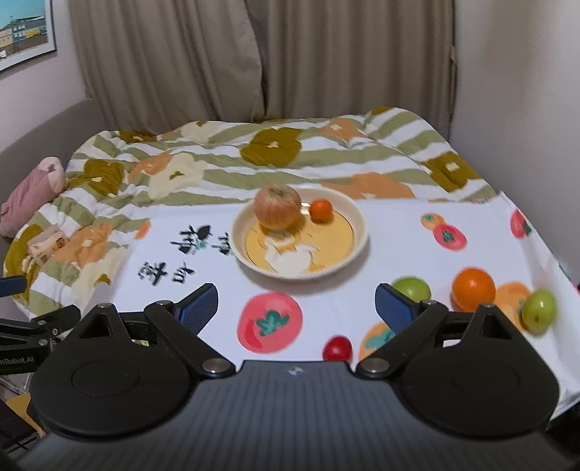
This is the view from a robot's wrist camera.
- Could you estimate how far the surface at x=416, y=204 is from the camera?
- 0.454 metres
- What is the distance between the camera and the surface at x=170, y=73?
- 1.174 metres
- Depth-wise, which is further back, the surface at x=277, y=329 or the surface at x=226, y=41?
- The surface at x=226, y=41
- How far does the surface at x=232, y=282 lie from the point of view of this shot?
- 0.348 metres
